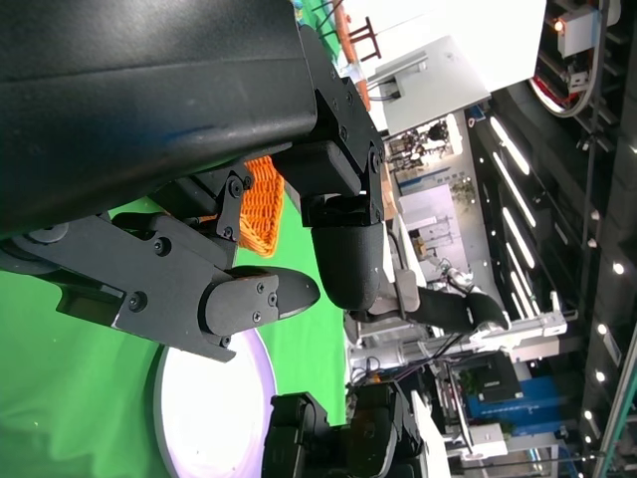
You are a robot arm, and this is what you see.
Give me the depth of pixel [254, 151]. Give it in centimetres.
9.6 cm.
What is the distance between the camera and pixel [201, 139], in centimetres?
7.9 cm.
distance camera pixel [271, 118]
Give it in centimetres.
9.5 cm.
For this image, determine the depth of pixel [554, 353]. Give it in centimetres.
548.8 cm.
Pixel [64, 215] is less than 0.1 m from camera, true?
Yes.
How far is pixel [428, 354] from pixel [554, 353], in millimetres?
3929 mm.
